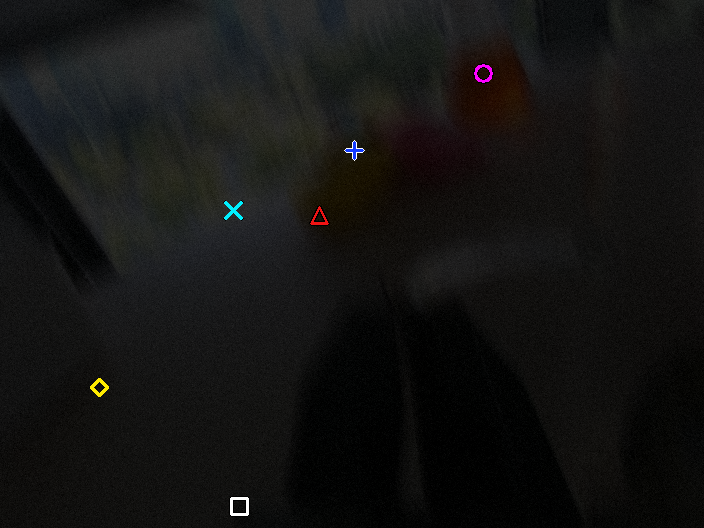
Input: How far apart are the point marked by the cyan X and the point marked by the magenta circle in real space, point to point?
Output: Straight line: 337 mm.
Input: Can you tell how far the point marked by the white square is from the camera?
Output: Depth: 181 mm.
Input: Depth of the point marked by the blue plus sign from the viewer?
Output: The depth is 385 mm.
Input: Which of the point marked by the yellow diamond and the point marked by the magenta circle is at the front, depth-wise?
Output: The point marked by the yellow diamond is closer to the camera.
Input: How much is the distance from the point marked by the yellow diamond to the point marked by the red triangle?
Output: Approximately 211 mm.
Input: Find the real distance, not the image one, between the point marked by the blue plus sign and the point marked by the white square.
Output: Just about 292 mm.
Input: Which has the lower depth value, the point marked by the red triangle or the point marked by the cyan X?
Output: The point marked by the red triangle is nearer.
